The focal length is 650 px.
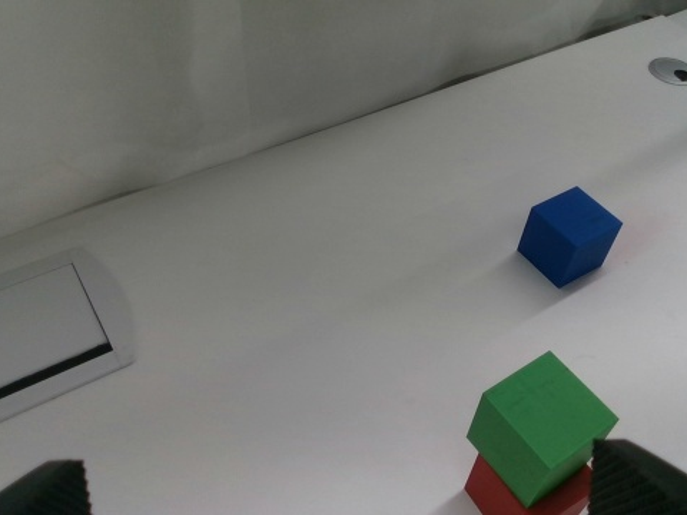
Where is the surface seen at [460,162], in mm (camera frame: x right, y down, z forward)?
(102, -84, 566)

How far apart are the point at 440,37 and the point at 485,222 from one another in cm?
21.8

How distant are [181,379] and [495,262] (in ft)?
0.799

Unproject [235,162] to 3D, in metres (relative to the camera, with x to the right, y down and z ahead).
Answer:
(-0.095, -0.084, 0.573)

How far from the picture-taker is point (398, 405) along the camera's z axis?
416 mm

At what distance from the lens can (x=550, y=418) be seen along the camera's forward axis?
286 millimetres

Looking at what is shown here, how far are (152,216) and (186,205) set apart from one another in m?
0.029

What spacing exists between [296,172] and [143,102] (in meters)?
0.136

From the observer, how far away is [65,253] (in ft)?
1.662

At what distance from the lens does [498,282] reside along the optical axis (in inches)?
18.82

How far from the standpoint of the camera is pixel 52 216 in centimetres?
52.6

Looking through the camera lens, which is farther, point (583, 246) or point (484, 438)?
point (583, 246)

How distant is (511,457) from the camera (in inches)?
11.65

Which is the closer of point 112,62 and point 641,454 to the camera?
point 641,454

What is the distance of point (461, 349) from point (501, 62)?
1.234 ft

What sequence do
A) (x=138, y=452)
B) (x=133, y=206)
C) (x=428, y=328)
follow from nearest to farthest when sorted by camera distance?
(x=138, y=452), (x=428, y=328), (x=133, y=206)

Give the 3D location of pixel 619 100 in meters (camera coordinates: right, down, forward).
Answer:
(0.263, -0.150, 0.615)

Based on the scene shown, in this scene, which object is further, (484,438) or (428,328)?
(428,328)

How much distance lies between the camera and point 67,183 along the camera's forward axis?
0.513 metres

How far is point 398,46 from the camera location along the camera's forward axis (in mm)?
610

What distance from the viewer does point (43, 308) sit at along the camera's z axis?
471 millimetres

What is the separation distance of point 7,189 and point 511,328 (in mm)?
380

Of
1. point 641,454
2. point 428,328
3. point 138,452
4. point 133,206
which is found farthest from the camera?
point 133,206
